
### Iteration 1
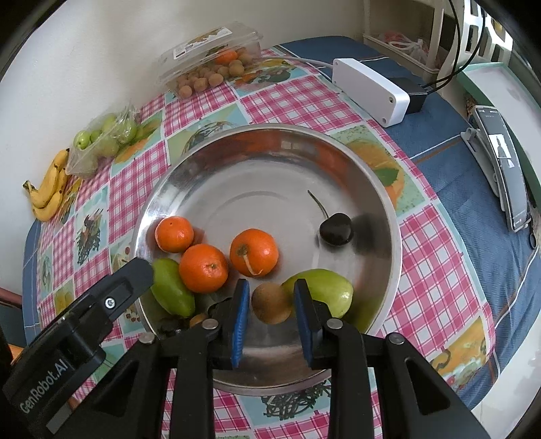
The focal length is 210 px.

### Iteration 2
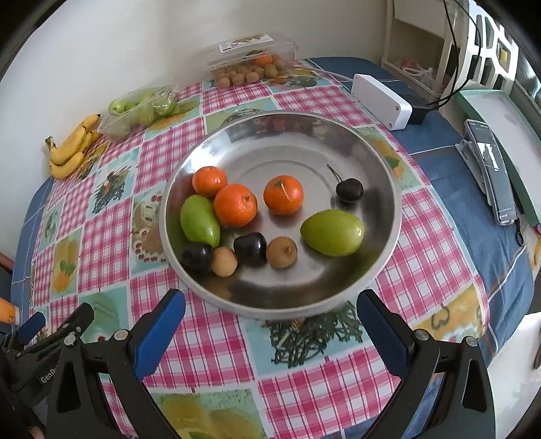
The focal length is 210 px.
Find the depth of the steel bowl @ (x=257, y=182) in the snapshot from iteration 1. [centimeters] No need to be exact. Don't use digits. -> twenty centimetres
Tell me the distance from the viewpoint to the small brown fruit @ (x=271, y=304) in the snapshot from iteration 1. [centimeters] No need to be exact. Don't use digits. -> twelve centimetres
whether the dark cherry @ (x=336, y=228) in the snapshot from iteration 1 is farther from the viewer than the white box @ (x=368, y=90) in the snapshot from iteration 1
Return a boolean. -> false
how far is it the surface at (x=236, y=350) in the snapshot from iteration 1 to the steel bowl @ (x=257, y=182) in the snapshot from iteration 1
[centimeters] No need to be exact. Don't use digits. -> sixteen centimetres
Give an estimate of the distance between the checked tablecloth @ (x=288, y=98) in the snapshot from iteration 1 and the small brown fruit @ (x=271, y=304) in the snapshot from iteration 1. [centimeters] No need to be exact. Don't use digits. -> twenty-five centimetres
